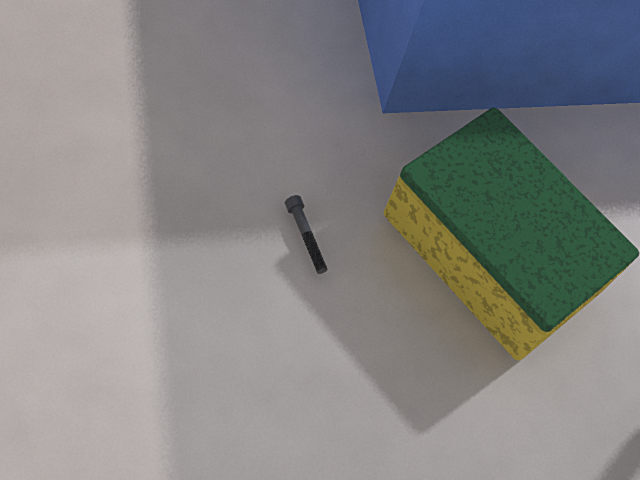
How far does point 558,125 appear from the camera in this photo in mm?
455

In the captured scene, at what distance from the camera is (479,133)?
396 millimetres

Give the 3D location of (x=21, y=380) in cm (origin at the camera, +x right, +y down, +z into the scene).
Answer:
(-11.5, 5.4, 35.8)

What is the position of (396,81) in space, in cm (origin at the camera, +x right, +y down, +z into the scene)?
(3.5, -7.2, 42.1)

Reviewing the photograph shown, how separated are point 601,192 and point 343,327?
0.146 meters

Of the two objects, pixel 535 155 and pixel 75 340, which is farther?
pixel 535 155

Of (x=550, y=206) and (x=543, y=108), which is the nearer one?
(x=550, y=206)

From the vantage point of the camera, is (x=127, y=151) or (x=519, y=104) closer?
(x=127, y=151)

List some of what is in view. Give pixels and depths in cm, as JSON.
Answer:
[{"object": "bolt", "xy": [306, 232], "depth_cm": 40.0}]

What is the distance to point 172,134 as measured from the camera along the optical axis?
1.375 feet

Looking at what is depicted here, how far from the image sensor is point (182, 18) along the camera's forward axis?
0.450m

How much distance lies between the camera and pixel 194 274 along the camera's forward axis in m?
0.389

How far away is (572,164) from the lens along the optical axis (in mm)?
446

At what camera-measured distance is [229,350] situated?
14.82 inches

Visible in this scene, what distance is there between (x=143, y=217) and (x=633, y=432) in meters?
0.225

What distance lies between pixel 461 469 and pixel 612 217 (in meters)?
0.146

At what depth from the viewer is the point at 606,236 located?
0.382 meters

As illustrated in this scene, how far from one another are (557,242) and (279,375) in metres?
0.125
